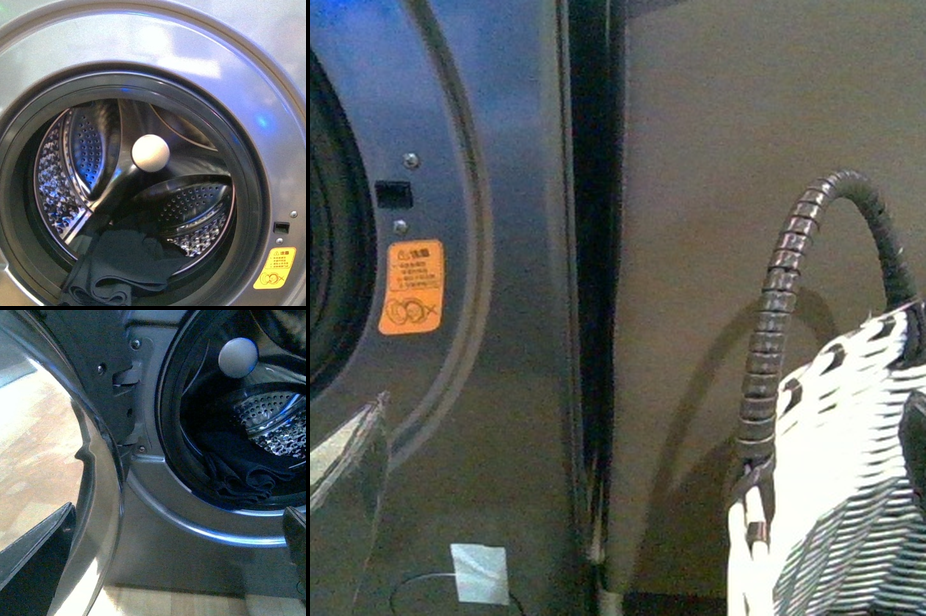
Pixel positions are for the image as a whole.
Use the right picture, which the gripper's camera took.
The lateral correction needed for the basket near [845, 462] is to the right.
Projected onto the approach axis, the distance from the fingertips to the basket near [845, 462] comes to 15.0 centimeters.
